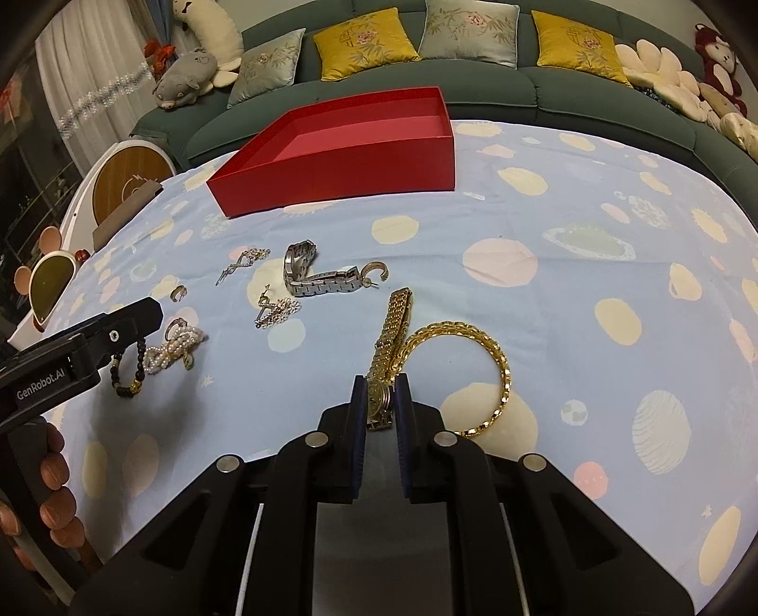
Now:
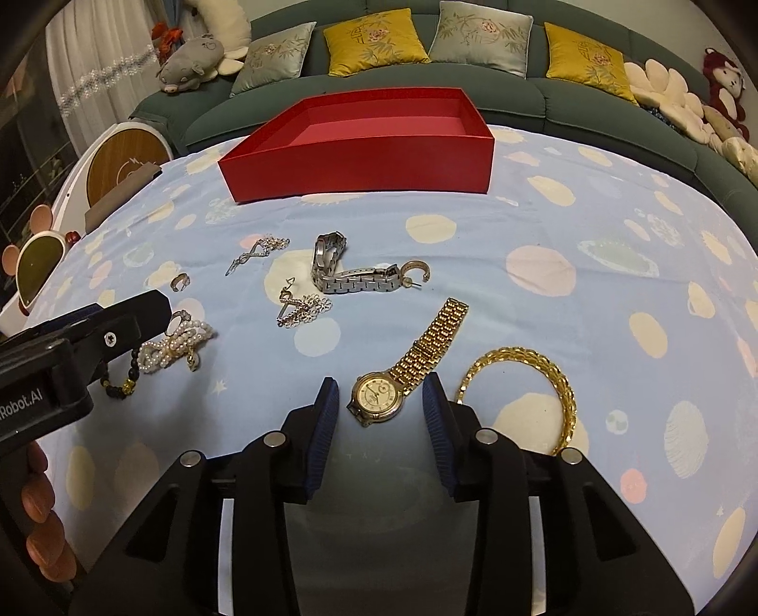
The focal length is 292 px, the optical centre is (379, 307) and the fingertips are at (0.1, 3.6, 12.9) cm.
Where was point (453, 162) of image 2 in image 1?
[419, 163]
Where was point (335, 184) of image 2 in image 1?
[314, 194]
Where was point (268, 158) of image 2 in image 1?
[253, 174]
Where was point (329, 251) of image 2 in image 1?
[299, 258]
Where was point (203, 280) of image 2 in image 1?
[198, 291]
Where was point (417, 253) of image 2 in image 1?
[380, 254]
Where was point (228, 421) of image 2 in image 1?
[215, 410]
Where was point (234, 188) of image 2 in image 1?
[224, 205]
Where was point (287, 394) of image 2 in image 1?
[262, 386]
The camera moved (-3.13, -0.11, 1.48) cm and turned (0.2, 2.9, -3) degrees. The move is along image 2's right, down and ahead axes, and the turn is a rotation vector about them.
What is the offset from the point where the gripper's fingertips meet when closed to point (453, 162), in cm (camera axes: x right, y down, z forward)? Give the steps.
Match in image 1: (419, 163)
Lens distortion: too large to triangulate
Estimated depth ≈ 19.9 cm
Right of the camera ≈ 5.6 cm
Down from the camera ≈ -11.1 cm
From the fingertips = (right, down, depth) − fingertips = (5.6, -11.1, 19.9) − (0.1, 3.6, 12.9) = (5.5, -14.7, 7.0) cm
Is that point where the fingertips would close? no
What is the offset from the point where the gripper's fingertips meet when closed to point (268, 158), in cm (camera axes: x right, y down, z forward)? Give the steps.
Match in image 1: (253, 174)
Lens distortion: too large to triangulate
Estimated depth ≈ 21.2 cm
Right of the camera ≈ -9.4 cm
Down from the camera ≈ -12.7 cm
From the fingertips = (right, down, depth) − fingertips = (-9.4, -12.7, 21.2) − (0.1, 3.6, 12.9) = (-9.5, -16.3, 8.3) cm
Is that point where the fingertips would close? no
